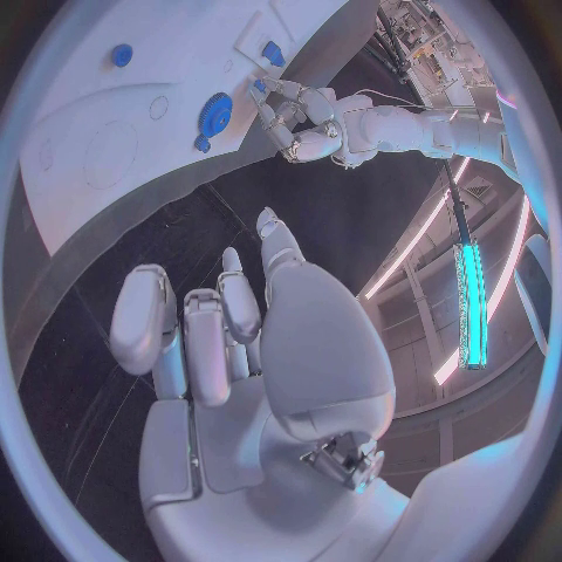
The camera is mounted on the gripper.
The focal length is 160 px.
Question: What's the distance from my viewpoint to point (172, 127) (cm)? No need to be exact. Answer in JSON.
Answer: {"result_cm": 14}

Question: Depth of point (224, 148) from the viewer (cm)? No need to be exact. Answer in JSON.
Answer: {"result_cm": 29}

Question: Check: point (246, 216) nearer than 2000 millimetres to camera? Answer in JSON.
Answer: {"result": true}

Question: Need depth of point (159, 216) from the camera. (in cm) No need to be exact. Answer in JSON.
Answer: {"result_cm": 65}

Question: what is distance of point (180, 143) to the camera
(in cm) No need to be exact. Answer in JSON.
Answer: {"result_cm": 17}

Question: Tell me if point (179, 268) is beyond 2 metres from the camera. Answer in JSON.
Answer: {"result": false}

